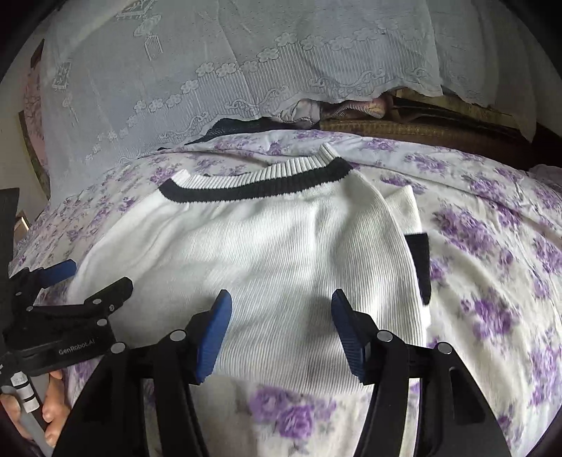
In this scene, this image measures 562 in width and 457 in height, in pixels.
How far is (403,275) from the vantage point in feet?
0.397

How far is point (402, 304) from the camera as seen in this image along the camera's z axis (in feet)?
0.356

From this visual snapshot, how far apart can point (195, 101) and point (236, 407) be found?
2.043ft

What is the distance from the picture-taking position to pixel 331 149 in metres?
0.237

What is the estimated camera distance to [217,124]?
50.1cm

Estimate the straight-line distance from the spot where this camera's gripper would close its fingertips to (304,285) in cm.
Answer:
2.2

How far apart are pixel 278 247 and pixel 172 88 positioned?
22.31 inches

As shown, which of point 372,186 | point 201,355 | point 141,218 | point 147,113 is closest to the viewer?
point 201,355

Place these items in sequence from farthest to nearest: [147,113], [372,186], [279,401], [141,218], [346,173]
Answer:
[147,113], [141,218], [346,173], [372,186], [279,401]

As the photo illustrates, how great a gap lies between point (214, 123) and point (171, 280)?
494 mm

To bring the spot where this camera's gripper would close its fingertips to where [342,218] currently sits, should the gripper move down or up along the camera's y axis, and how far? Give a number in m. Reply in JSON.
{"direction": "up", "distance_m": 0.055}

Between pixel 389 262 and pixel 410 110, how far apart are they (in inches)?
17.91

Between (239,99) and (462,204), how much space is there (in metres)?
0.519

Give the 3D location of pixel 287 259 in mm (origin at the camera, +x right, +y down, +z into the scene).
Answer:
(4, 16, 165)

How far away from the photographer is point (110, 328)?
8.7 centimetres

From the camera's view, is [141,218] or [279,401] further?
[141,218]

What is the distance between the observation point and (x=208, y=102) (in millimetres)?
459

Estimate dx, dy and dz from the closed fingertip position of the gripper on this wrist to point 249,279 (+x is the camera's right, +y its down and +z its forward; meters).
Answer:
(-0.025, -0.007, 0.026)

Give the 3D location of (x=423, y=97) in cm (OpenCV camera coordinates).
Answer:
(32.1, -32.4, 33.5)

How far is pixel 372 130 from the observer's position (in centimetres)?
41.2

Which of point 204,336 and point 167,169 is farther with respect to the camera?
point 167,169

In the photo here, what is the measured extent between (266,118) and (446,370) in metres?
0.560

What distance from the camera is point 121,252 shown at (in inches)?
7.55

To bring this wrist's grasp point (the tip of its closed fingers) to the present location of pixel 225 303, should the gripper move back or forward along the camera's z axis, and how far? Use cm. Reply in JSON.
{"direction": "back", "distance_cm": 1.9}

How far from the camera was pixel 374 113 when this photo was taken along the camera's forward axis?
0.410m

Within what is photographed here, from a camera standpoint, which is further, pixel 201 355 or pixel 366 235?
pixel 366 235

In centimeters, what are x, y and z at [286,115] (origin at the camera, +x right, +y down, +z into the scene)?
(1.0, -29.5, 45.4)
